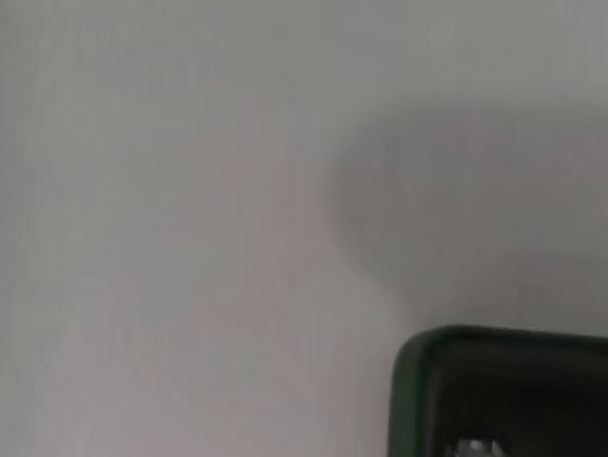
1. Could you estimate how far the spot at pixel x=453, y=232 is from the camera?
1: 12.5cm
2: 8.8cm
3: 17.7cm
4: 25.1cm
4
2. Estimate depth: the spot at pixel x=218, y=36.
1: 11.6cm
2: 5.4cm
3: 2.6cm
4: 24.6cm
4
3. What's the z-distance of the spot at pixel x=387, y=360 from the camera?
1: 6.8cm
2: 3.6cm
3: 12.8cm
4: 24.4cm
4
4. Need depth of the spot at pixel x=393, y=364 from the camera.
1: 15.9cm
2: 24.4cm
2
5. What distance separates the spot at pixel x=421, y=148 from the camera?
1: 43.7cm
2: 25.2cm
2
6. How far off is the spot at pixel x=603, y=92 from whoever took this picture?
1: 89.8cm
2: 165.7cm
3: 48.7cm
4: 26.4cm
4
